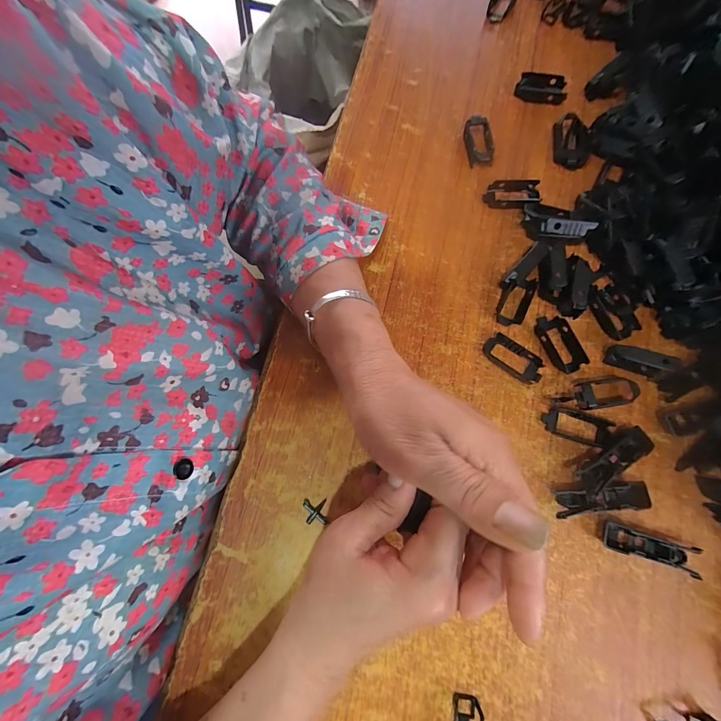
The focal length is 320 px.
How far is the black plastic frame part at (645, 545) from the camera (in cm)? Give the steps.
Edges: (600, 540), (699, 573)
True size ≈ 7.6 cm
Size in pixels = sqrt((699 - 600)^2 + (573 - 540)^2) = 104 px
Depth = focal length * true size / size in pixels = 320 * 7.6 / 104 = 23.4 cm
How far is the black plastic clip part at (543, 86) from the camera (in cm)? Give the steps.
Edges: (514, 88), (566, 94)
True size ≈ 5.3 cm
Size in pixels = sqrt((566 - 514)^2 + (94 - 88)^2) = 52 px
Depth = focal length * true size / size in pixels = 320 * 5.3 / 52 = 32.6 cm
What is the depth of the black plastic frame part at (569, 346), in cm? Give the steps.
Edges: (544, 316), (576, 371)
True size ≈ 5.4 cm
Size in pixels = sqrt((576 - 544)^2 + (371 - 316)^2) = 64 px
Depth = focal length * true size / size in pixels = 320 * 5.4 / 64 = 27.0 cm
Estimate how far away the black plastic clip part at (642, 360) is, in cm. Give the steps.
Edges: (605, 350), (678, 370)
True size ≈ 6.2 cm
Size in pixels = sqrt((678 - 605)^2 + (370 - 350)^2) = 76 px
Depth = focal length * true size / size in pixels = 320 * 6.2 / 76 = 26.1 cm
